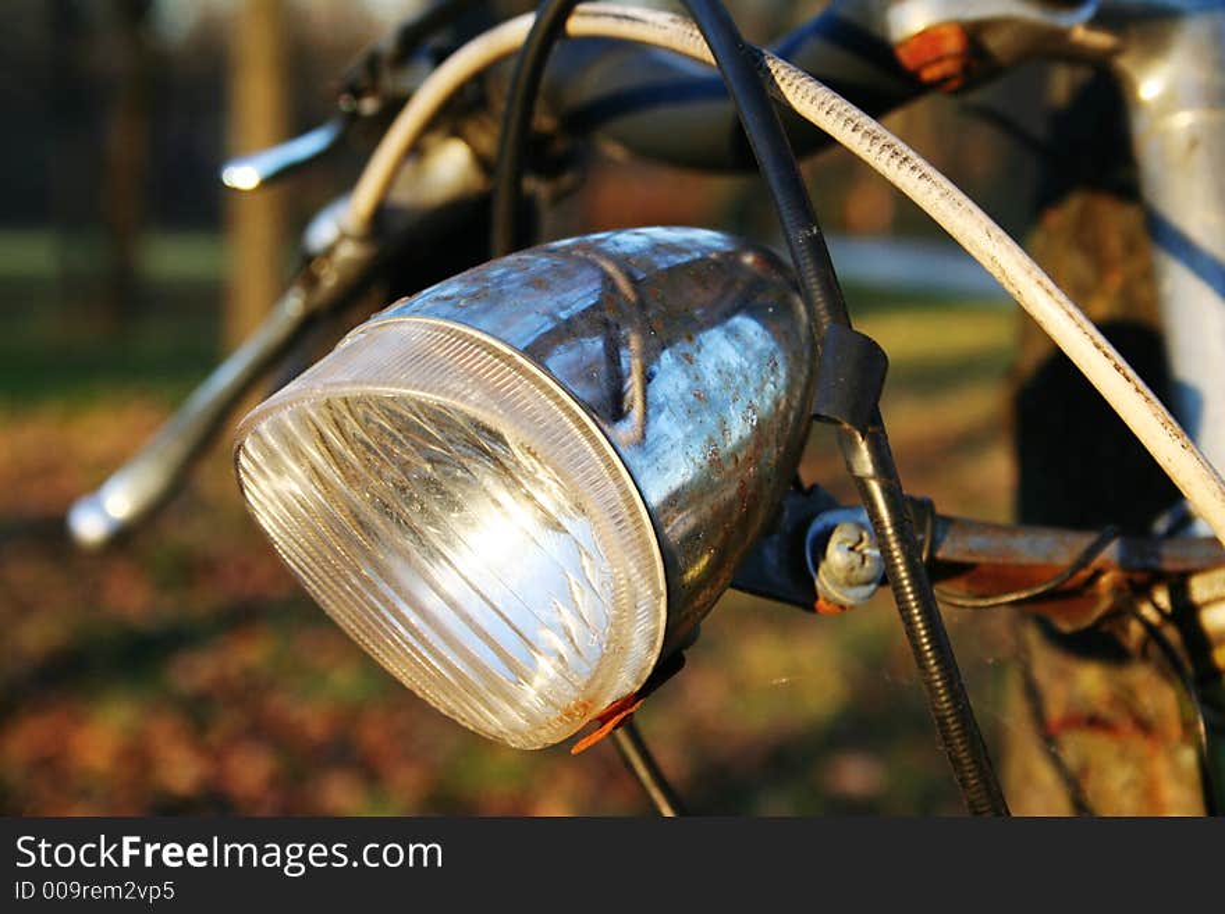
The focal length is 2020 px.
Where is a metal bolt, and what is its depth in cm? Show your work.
Location: (849, 565)
Endpoints: (844, 604), (856, 522)
Size in the image = √((856 - 844)² + (604 - 522)²) = 83 px
Physical size ≈ 1.4 cm
Distance = focal length · physical size / size in the image = 2020 · 1.4 / 83 = 34.1 cm
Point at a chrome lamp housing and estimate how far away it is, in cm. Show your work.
Location: (540, 466)
Endpoints: (319, 600), (803, 308)
Size in the image = √((803 - 319)² + (600 - 308)²) = 565 px
Physical size ≈ 8.8 cm
Distance = focal length · physical size / size in the image = 2020 · 8.8 / 565 = 31.5 cm
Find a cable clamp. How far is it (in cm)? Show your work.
Location: (849, 377)
Endpoints: (848, 425), (851, 329)
Size in the image = √((851 - 848)² + (425 - 329)²) = 96 px
Physical size ≈ 1.4 cm
Distance = focal length · physical size / size in the image = 2020 · 1.4 / 96 = 29.5 cm
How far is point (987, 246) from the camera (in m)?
0.304
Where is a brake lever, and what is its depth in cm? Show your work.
Location: (217, 398)
Endpoints: (78, 543), (365, 242)
Size in the image = √((365 - 78)² + (543 - 242)²) = 416 px
Physical size ≈ 9.0 cm
Distance = focal length · physical size / size in the image = 2020 · 9.0 / 416 = 43.7 cm
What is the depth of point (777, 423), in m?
0.318
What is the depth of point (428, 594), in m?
0.331
